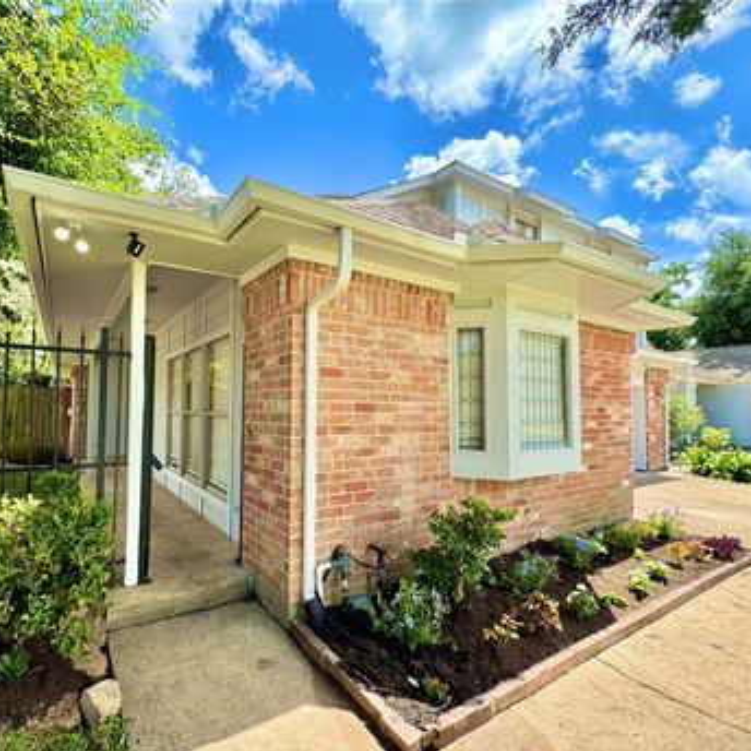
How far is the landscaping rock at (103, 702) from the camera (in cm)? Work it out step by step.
Endpoints: (100, 680), (100, 724)
Actual size ≈ 23.8 cm
Size in pixels = 724 - 680 = 44 px
Focal length ≈ 430 px
Depth = focal length · actual size / size in pixels = 430 · 23.8 / 44 = 232.6 cm
